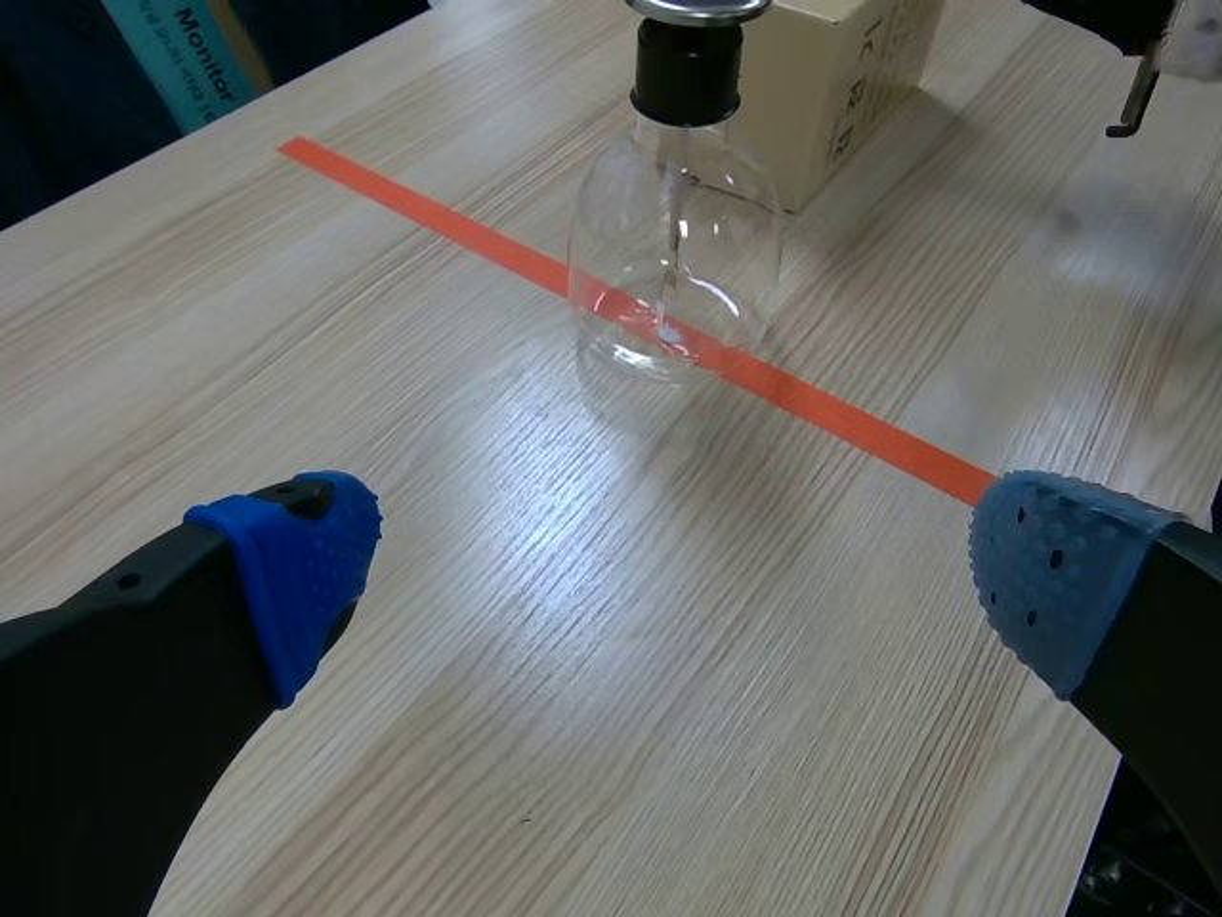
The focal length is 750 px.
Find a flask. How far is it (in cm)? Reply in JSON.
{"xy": [676, 220], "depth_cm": 29.2}
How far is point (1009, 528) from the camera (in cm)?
9.9
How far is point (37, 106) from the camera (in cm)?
45.4
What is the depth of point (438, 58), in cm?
52.4
